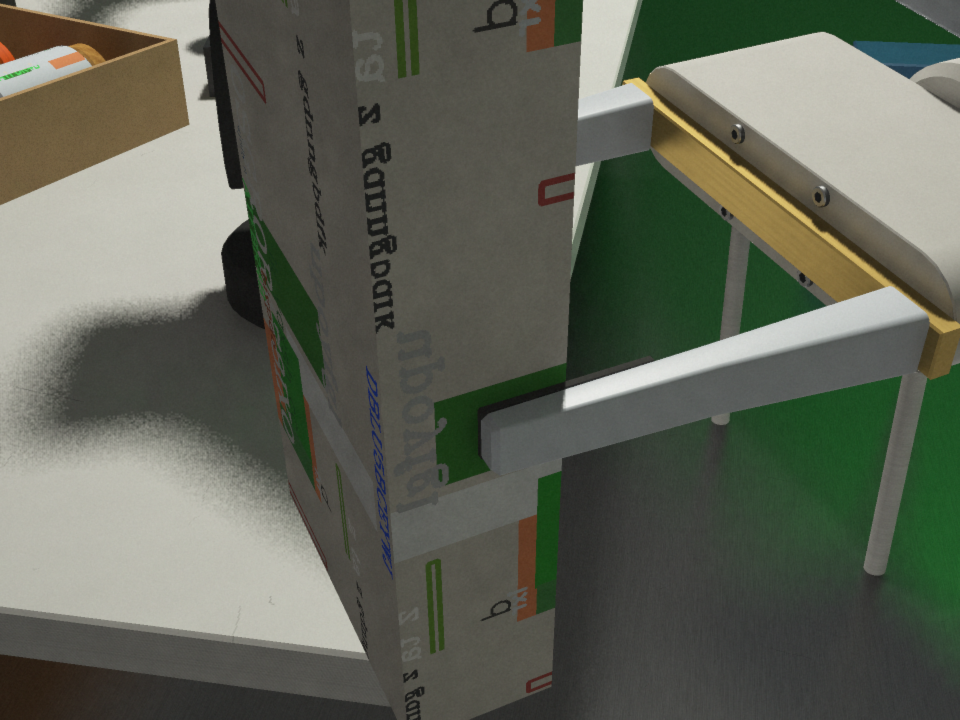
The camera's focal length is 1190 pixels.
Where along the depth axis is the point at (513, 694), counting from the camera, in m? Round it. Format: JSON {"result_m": 0.29}
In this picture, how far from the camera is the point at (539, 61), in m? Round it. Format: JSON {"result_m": 0.19}
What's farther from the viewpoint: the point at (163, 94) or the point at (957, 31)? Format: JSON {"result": "point at (163, 94)"}
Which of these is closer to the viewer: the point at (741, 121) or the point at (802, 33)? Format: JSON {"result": "point at (741, 121)"}
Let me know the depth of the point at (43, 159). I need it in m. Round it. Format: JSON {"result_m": 0.92}
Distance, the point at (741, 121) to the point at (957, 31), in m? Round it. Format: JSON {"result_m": 0.16}
